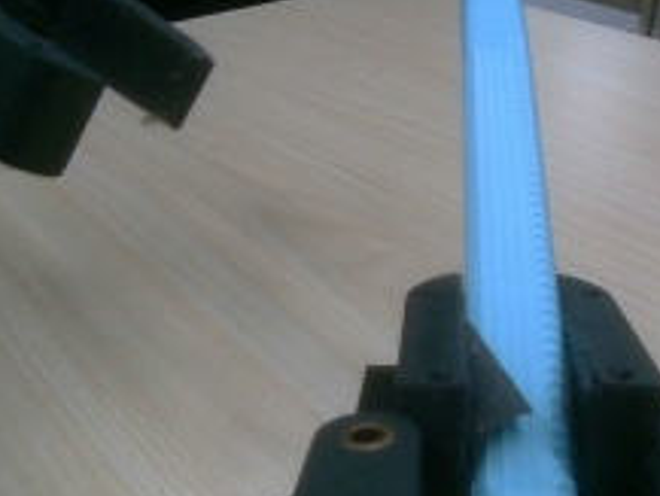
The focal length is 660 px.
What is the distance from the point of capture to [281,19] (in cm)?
53.3

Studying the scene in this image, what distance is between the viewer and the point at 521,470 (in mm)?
73

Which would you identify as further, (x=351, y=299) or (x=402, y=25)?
(x=402, y=25)

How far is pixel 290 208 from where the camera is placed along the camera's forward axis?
0.298 meters

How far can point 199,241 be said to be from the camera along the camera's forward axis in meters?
0.281

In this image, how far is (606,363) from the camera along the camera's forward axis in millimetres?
73

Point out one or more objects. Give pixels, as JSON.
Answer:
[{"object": "flat handle", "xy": [509, 299]}]

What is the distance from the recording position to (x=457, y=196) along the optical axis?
29.7 centimetres

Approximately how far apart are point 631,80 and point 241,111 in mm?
241

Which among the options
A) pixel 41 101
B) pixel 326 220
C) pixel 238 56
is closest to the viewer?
pixel 41 101

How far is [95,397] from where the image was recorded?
212mm

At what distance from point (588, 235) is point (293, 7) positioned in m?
0.376

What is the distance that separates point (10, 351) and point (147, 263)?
0.057 meters

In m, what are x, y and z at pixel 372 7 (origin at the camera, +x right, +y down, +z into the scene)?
(0.037, -0.197, 0.556)

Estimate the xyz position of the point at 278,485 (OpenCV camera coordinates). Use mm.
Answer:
(-13, 64, 178)

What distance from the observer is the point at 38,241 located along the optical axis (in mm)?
289

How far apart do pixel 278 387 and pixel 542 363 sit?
13.8 centimetres

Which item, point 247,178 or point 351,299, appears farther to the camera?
point 247,178
